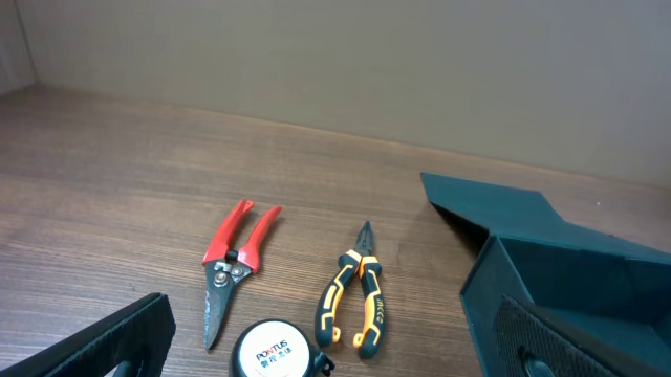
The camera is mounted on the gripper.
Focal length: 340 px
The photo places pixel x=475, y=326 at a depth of 12 in.
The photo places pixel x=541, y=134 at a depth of 24 in.
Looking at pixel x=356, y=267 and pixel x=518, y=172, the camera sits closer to pixel x=356, y=267.
